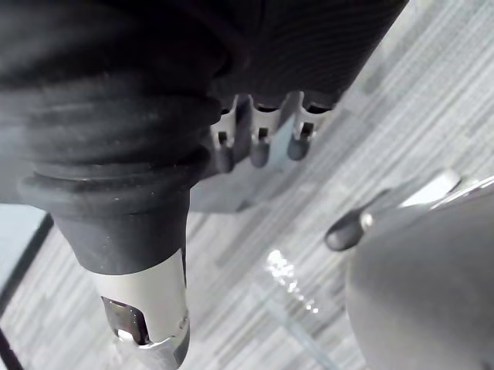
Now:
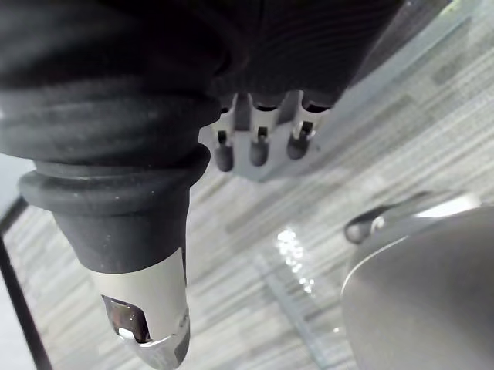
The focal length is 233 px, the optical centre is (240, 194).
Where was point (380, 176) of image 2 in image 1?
[342, 185]
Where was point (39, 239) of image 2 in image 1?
[35, 317]
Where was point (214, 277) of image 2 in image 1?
[215, 316]
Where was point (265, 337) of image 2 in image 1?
[278, 365]
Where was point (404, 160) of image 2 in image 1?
[358, 165]
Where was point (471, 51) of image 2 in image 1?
[389, 59]
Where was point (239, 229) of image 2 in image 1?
[229, 262]
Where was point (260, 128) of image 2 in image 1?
on the gripper
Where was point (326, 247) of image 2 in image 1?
[313, 261]
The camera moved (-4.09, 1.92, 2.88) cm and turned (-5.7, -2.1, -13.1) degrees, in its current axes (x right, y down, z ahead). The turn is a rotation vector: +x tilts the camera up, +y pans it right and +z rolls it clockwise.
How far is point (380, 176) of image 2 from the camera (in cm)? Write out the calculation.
In image 1: (342, 185)
Lens distortion: small
Without the rotation = (342, 185) rotated by (5.7, 2.1, 13.1) degrees = (355, 186)
Shift in x = 355 − 380 = -25 px
Pixels from centre = 355 − 240 = 115 px
Depth = (focal length × move right − pixels from centre × move ahead) / shift = (233 × (-4.09) − 115 × 2.88) / (-25) = (-952.97 − 331.2) / (-25) = -1284.17 / (-25) = 51.4 cm
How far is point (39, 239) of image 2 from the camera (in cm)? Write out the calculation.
In image 1: (35, 317)
Lens distortion: small
Without the rotation = (35, 317) rotated by (5.7, 2.1, 13.1) degrees = (38, 241)
Shift in y = 241 − 239 = 2 px, too small to triangulate
Depth by eye ≈ 103.9 cm
